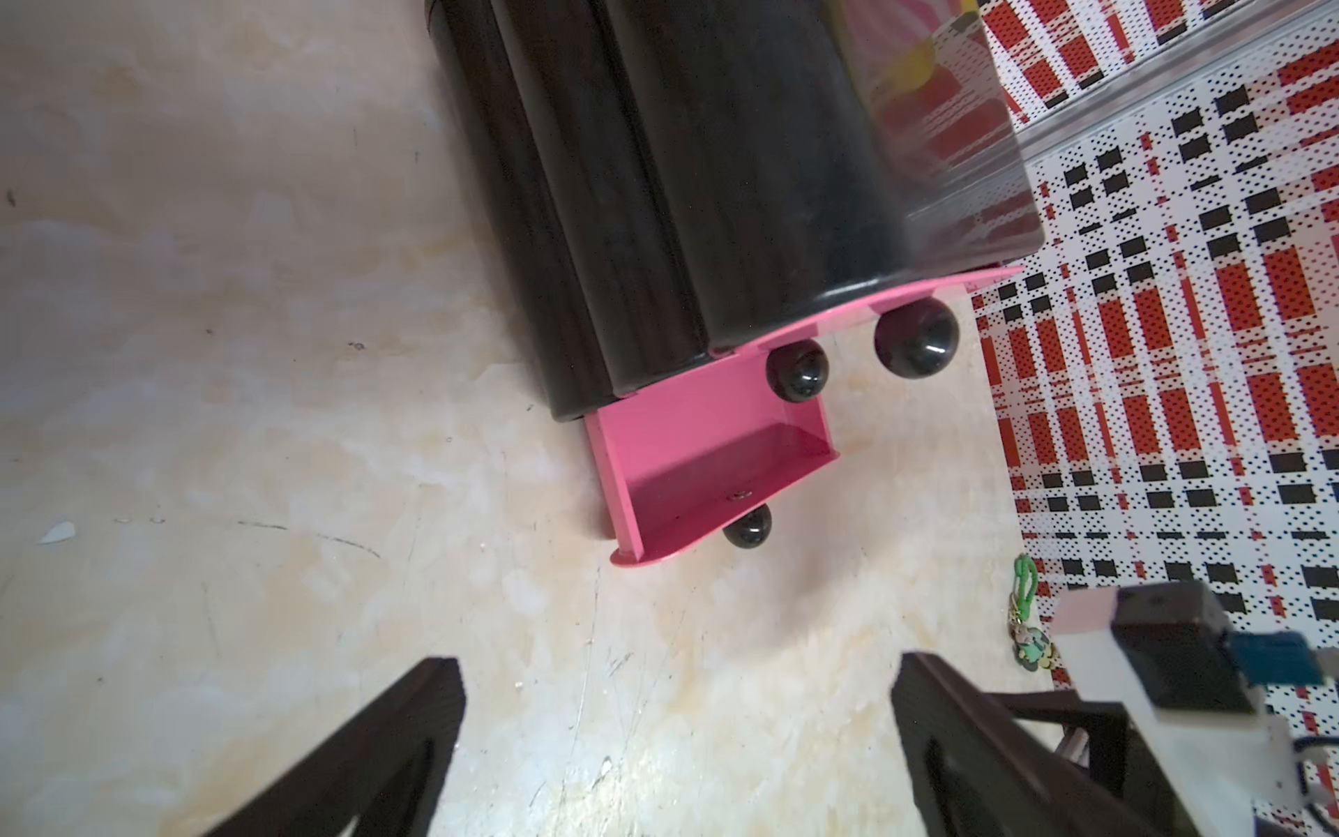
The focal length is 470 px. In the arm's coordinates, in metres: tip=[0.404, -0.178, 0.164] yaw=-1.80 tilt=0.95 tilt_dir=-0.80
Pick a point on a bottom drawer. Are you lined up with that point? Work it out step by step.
Bottom drawer: pixel (697, 449)
Where the gripper would land, going straight down: (473, 614)
Gap right in the picture: about 0.113 m
Gap up in the picture: about 0.081 m
Picture right, in the arm's axes = (cos(yaw), sin(yaw)) = (cos(-1.80), sin(-1.80)) = (-0.227, -0.974)
Picture up, in the arm's axes = (-sin(yaw), cos(yaw)) = (0.974, -0.227)
Move = gap right * picture right + gap up * picture up = 0.113 * (-0.227, -0.974) + 0.081 * (0.974, -0.227) = (0.053, -0.128) m
Goal = tip + move = (0.404, -0.178) + (0.053, -0.128) = (0.457, -0.306) m
Length of the move = sqrt(0.053^2 + (-0.128)^2) = 0.139 m
Lined up (within 0.02 m)? 0.139 >= 0.02, so no
